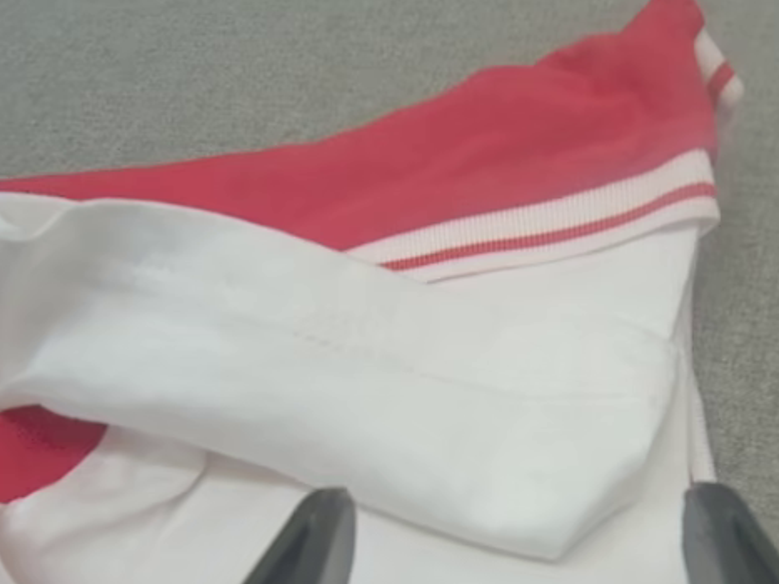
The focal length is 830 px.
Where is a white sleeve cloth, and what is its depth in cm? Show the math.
Pixel: (162, 319)
Edge pixels: (282, 472), (338, 252)
Size in pixels = √((338 - 282)² + (472 - 252)²) = 227 px
Physical size ≈ 3.8 cm
Depth = focal length × physical size / size in pixels = 830 × 3.8 / 227 = 13.9 cm
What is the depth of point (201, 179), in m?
0.202
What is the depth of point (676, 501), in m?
0.129
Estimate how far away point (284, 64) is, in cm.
25.5
